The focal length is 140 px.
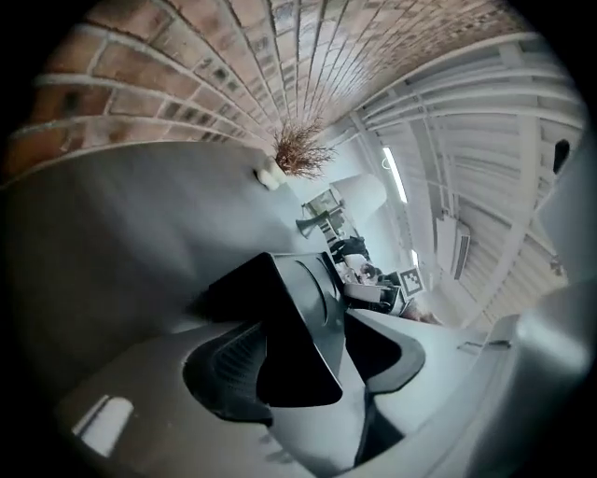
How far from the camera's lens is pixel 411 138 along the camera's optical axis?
1.62m

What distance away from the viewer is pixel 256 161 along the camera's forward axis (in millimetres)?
536

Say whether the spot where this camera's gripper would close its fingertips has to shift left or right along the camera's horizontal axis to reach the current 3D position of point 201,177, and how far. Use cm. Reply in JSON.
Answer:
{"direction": "left", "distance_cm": 17.8}

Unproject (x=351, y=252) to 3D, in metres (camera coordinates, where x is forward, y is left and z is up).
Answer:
(2.371, -0.852, -0.210)

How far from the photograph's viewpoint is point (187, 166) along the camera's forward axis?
17.6 centimetres

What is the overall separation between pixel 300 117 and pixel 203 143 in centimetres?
106.7

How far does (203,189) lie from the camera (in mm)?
193

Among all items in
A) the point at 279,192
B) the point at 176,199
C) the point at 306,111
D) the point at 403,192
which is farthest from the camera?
the point at 403,192

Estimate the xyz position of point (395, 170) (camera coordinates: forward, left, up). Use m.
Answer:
(2.200, -1.754, 1.310)

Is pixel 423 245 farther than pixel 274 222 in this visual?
Yes

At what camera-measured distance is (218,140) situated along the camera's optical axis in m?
0.48

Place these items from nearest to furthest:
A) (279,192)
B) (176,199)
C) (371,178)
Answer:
(176,199) < (371,178) < (279,192)

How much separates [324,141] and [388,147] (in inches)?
63.70

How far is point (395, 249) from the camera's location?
4.40 meters

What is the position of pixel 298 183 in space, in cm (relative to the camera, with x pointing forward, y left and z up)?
(355.4, 7.8, 149.5)

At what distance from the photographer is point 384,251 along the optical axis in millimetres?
4440

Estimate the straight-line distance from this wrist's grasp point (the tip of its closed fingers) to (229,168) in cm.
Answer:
35.3

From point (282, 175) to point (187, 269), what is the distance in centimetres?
41.8

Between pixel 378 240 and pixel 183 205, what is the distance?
482.5cm

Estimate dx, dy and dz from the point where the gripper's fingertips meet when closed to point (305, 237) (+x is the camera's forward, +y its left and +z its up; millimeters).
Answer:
(482, -7, 65)

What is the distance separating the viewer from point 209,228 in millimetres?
172

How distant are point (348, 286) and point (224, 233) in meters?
0.24

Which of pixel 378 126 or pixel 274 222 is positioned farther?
pixel 378 126

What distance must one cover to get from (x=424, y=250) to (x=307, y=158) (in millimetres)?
4280

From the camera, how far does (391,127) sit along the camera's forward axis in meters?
2.05

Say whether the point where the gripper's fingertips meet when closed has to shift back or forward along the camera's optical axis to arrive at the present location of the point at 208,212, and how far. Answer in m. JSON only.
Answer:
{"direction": "forward", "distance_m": 0.073}

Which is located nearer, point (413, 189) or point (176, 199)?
point (176, 199)
